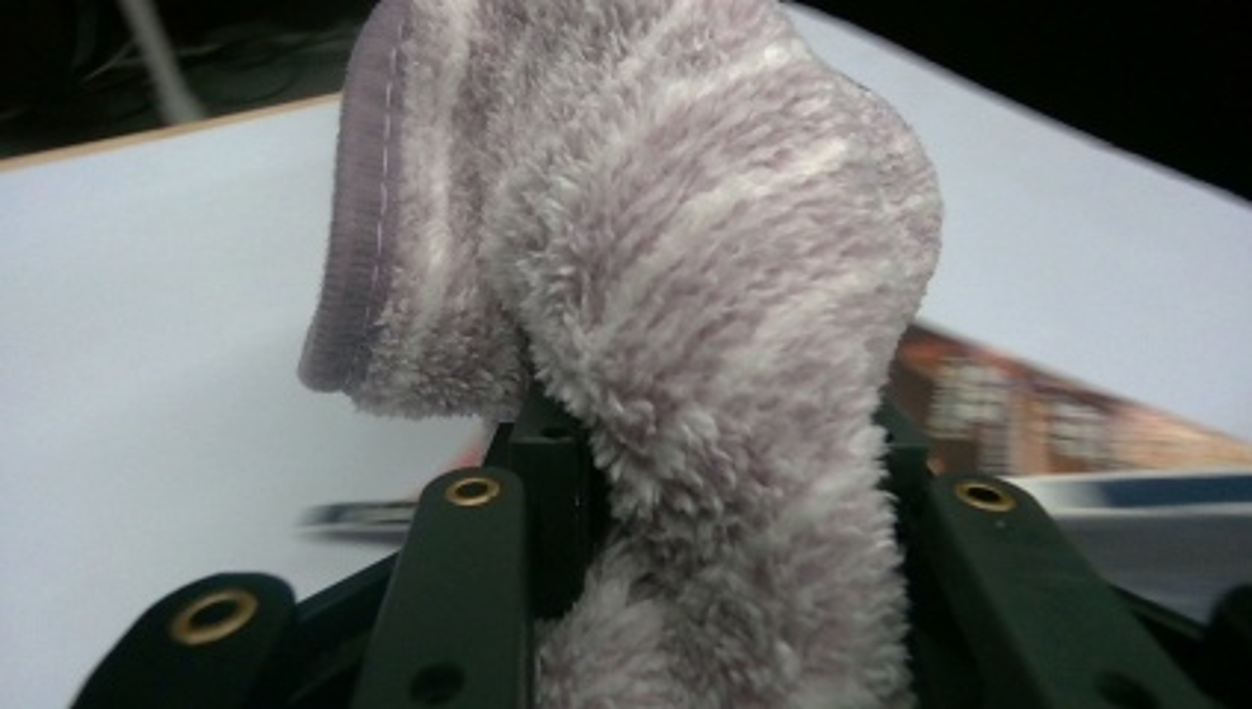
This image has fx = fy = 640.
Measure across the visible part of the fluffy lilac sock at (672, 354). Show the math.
True span ~ 8.5 cm
Endpoints: (302, 354), (890, 354)
Span in the image = 890 - 302 = 588 px
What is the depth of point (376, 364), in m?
0.098
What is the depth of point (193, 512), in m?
0.176
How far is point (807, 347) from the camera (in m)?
0.070
